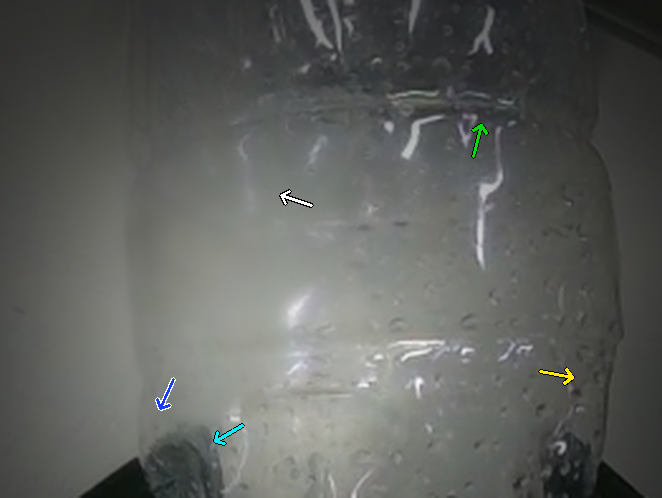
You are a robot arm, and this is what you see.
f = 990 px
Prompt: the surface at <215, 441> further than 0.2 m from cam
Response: No

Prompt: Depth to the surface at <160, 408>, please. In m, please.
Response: 0.11 m

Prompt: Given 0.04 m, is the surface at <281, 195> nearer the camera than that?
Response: No

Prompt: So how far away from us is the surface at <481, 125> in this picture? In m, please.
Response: 0.11 m

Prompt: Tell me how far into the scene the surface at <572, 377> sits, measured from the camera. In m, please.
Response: 0.11 m

